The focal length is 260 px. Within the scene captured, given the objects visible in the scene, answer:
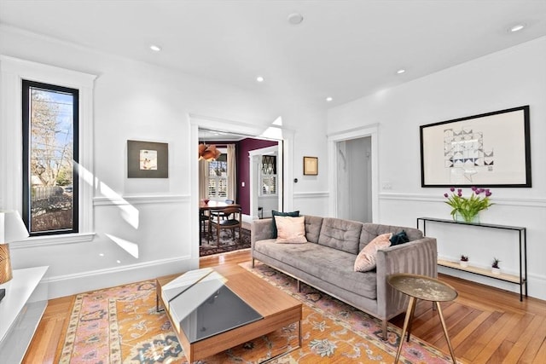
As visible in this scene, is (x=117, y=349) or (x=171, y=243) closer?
(x=117, y=349)

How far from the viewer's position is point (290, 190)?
4.91 metres

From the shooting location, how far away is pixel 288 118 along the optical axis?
488 centimetres

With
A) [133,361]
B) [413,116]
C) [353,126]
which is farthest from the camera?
[353,126]

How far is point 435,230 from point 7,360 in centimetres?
463

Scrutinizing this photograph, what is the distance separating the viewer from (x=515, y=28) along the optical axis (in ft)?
8.73

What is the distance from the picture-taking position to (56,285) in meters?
2.84

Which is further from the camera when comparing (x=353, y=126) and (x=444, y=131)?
(x=353, y=126)

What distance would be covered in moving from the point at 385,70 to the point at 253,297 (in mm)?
3433

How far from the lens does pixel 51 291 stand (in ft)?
9.23

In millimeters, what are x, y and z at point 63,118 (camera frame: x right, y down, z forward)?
(-2414, -737, 2969)

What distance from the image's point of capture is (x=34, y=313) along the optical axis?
2.32 metres

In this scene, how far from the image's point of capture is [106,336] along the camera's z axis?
6.98ft

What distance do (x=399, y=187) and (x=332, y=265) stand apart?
2.26 metres

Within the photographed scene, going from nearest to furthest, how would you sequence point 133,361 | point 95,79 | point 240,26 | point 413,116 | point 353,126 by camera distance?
1. point 133,361
2. point 240,26
3. point 95,79
4. point 413,116
5. point 353,126

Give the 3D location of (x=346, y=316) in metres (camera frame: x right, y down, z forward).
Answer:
(0.70, 1.27, 2.43)

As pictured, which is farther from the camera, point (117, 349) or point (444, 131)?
point (444, 131)

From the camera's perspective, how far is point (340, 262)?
268 cm

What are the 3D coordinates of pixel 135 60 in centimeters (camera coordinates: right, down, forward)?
(-179, -157, 335)

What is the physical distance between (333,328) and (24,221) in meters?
3.30

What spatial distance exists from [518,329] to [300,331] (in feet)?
6.31

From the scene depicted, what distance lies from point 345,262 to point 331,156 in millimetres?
3088

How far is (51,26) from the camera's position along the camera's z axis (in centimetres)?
263
